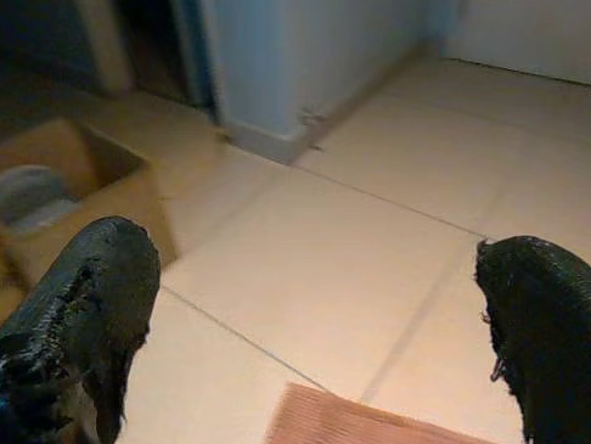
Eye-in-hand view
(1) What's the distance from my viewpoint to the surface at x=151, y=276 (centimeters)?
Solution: 10.1 centimeters
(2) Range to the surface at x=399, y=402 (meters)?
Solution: 0.836 meters
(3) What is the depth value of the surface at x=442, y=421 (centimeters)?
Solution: 80.7 centimeters
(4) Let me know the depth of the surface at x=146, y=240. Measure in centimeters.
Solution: 10.4 centimeters
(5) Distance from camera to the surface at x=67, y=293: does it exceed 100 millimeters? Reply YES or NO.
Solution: NO
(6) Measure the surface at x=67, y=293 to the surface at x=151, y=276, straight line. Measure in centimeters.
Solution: 3.3 centimeters
